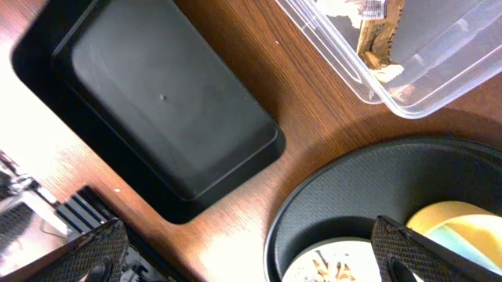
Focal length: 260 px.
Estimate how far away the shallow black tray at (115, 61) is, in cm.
30.5
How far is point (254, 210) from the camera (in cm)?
34.9
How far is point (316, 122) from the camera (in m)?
0.301
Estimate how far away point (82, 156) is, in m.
0.350
